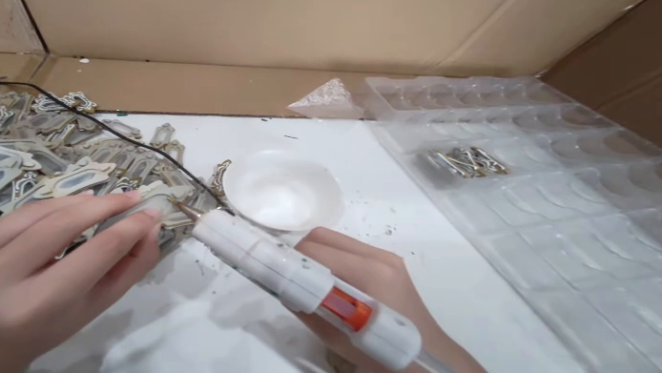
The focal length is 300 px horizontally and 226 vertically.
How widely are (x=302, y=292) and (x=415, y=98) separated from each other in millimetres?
476

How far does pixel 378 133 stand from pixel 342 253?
0.32 m

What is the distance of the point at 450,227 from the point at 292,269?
29.4cm

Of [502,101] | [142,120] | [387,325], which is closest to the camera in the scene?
[387,325]

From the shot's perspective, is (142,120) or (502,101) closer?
(142,120)

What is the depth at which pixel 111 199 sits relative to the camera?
128mm

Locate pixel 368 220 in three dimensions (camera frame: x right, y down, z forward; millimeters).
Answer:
(35, 46, 362)

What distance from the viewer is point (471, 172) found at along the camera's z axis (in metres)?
0.42

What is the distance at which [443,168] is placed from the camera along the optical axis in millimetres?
419

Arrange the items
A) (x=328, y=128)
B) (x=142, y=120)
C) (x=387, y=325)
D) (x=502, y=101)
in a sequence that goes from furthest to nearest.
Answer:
1. (x=502, y=101)
2. (x=328, y=128)
3. (x=142, y=120)
4. (x=387, y=325)

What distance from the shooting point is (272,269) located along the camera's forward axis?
13.7 centimetres

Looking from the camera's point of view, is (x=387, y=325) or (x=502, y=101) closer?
(x=387, y=325)

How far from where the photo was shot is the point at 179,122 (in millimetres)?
352

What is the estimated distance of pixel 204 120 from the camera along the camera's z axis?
37.0 cm

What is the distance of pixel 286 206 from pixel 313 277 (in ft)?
0.56

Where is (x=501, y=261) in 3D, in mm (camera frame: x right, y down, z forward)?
(158, 95, 387)

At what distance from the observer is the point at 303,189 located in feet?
1.10

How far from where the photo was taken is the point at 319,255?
18.7 cm

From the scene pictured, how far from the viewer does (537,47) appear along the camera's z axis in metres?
0.64

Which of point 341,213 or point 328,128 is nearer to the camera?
point 341,213

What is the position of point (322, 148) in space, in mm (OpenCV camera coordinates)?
(-11, -66, 409)

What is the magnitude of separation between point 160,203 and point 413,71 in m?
0.61

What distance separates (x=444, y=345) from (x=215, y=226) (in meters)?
0.15
